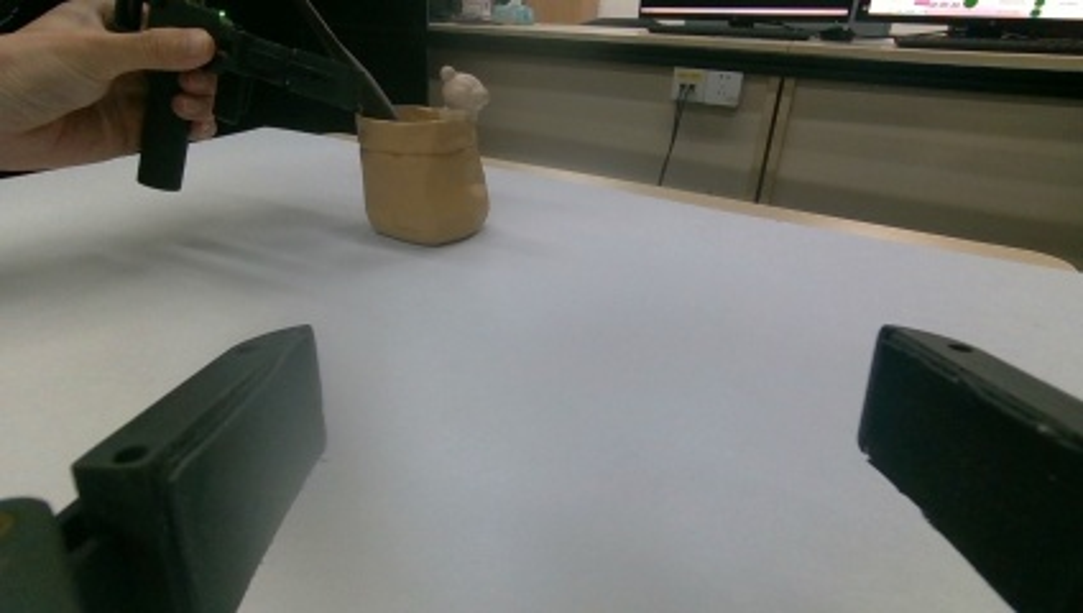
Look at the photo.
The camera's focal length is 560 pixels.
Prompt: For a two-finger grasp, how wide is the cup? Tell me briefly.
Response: Measured across, the cup comes to 0.08 meters.

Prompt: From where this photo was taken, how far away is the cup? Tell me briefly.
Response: The camera is separated from the cup by 0.34 meters.

